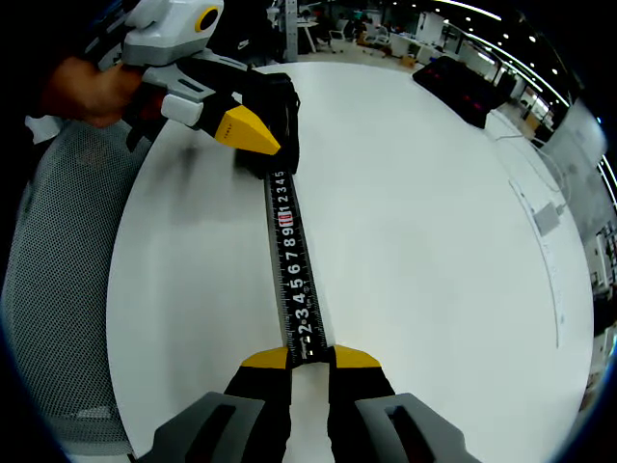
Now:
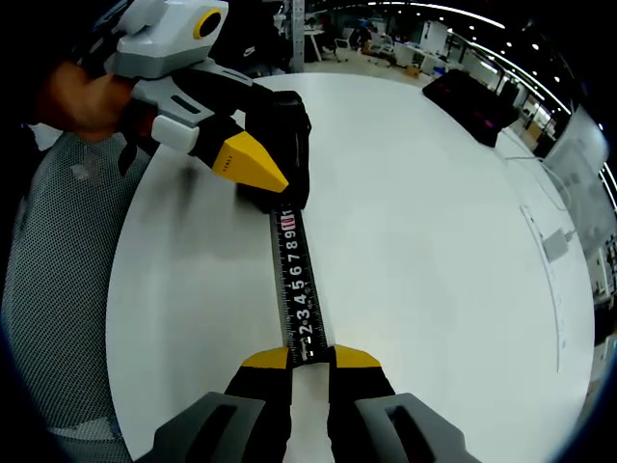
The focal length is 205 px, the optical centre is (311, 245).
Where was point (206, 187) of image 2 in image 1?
[205, 163]
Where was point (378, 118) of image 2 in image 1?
[368, 100]
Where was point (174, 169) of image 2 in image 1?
[175, 150]
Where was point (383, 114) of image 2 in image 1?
[373, 97]
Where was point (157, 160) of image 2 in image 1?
[159, 144]
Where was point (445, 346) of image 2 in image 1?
[437, 303]
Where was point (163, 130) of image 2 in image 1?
[171, 107]
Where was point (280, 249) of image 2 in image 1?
[273, 206]
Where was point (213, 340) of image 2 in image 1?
[209, 297]
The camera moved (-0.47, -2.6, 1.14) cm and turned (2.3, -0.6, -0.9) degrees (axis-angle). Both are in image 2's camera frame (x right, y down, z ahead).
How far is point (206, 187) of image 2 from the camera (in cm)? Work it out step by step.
In image 1: (205, 163)
Lens distortion: too large to triangulate
Depth ≈ 19.1 cm
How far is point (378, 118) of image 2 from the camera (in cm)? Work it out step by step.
In image 1: (368, 100)
Lens distortion: too large to triangulate
Depth ≈ 25.5 cm
